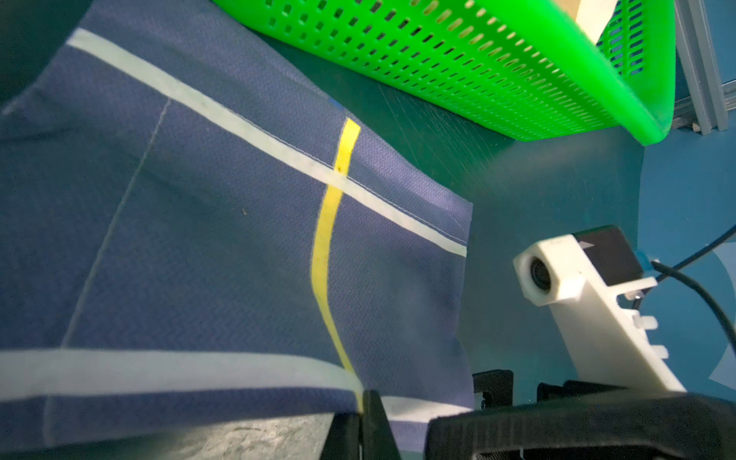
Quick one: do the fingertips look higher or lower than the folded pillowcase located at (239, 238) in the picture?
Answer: lower
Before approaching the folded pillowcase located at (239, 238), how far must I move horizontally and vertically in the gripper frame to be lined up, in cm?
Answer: left by 5.6 cm and up by 3.5 cm
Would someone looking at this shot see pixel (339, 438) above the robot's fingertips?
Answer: no
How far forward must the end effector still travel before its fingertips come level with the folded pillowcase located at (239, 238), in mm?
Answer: 40 mm
